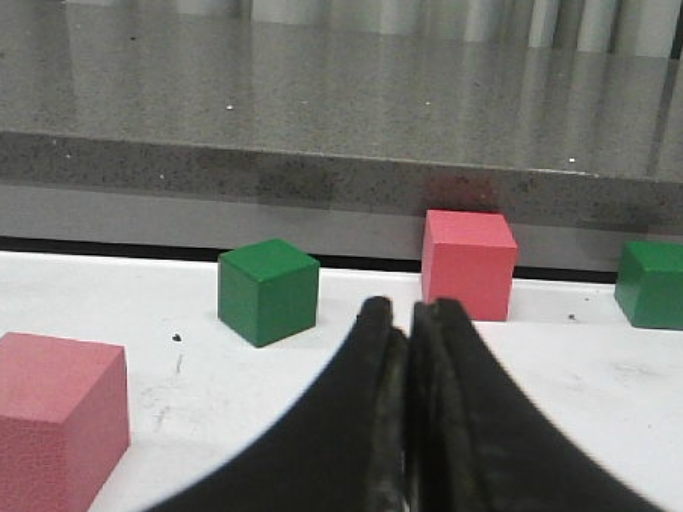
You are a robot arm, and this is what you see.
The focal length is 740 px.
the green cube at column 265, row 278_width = 6.4 centimetres
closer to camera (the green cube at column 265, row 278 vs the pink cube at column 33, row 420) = the pink cube
